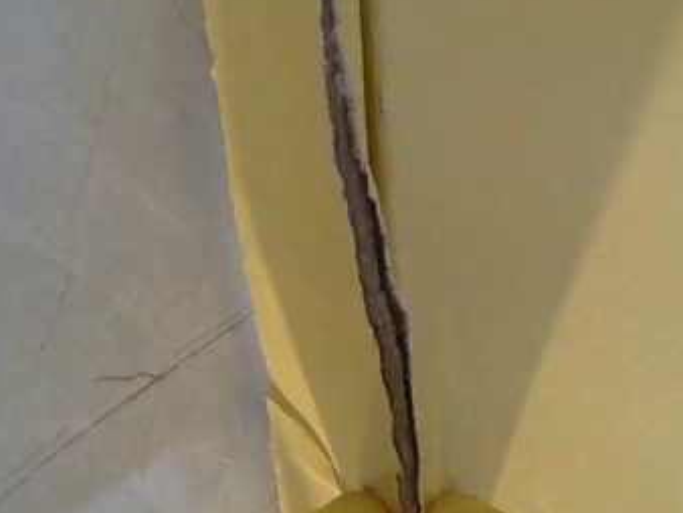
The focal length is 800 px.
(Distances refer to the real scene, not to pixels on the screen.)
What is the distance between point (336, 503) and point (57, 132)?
2.00 inches

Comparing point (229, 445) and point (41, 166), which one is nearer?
point (41, 166)

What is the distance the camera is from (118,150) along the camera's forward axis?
0.092 m

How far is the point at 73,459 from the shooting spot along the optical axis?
9.8cm

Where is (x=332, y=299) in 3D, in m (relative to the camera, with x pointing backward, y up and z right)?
(-0.100, -0.005, -0.001)

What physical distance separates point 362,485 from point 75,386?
37mm

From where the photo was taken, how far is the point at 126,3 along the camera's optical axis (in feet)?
0.293

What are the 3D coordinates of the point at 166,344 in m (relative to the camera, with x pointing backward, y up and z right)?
(-0.101, -0.011, -0.022)

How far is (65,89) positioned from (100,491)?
0.049 metres

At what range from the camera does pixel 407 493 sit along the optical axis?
0.322ft

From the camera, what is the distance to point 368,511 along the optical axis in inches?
3.34

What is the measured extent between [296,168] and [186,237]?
0.054 ft

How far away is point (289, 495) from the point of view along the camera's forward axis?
0.372 ft

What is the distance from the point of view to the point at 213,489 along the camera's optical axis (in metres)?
0.110

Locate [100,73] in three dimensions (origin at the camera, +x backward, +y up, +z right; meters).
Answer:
(-0.089, 0.020, -0.027)

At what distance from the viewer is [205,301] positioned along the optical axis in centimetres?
10.3

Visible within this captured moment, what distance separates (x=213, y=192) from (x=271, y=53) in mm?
19

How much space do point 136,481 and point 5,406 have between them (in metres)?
0.020

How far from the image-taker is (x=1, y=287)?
8.9 cm
